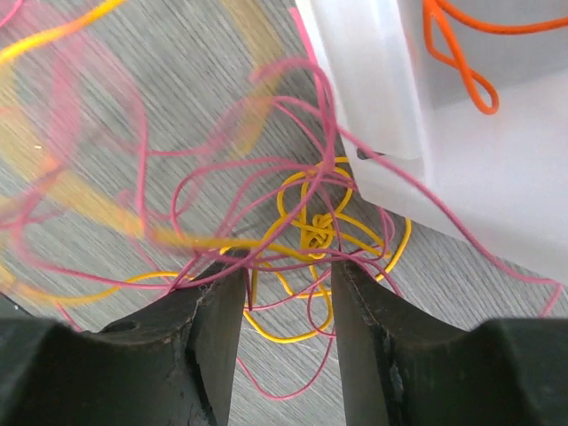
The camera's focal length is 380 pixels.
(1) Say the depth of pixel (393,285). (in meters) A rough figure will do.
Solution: Maybe 0.17 m.
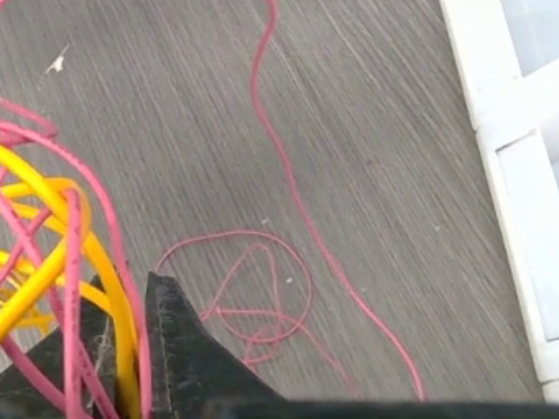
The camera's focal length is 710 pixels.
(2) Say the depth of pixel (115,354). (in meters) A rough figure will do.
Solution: Maybe 0.10 m.
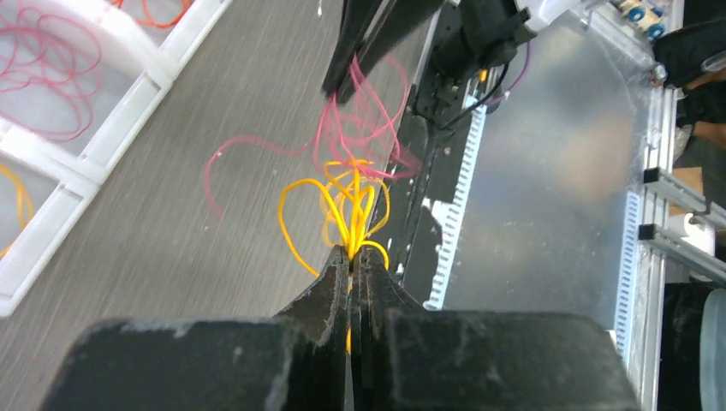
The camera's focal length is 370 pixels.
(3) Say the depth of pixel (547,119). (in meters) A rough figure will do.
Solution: Maybe 0.61 m.
